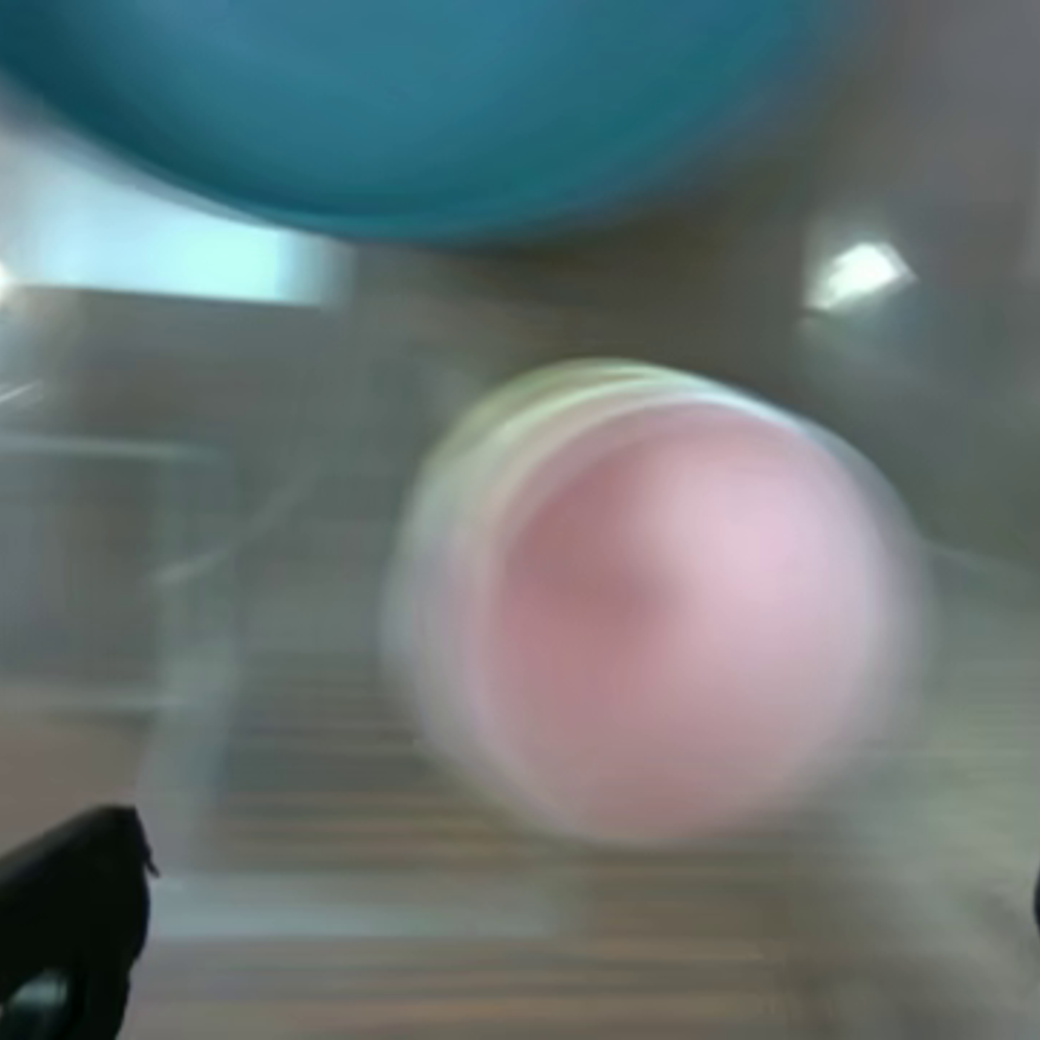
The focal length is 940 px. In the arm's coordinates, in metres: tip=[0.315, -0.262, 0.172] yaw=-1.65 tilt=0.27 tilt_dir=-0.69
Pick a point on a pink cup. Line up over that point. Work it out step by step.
Pink cup: pixel (651, 616)
Where the gripper would land: (538, 656)
Offset right in the image ≈ 0.018 m
Offset up in the image ≈ 0.006 m
Image right, in the arm's axes = (cos(yaw), sin(yaw)) = (cos(-1.65), sin(-1.65)) = (-0.079, -0.997)
Image up, in the arm's axes = (-sin(yaw), cos(yaw)) = (0.997, -0.079)
Move = offset right × image right + offset up × image up = 0.018 × (-0.079, -0.997) + 0.006 × (0.997, -0.079) = (0.005, -0.018) m
Target = tip + move = (0.315, -0.262) + (0.005, -0.018) = (0.320, -0.280) m
Distance to move = √(0.005² + (-0.018)²) = 0.019 m
Lined up before the move (within 0.02 m)? 0.019 < 0.02, so yes
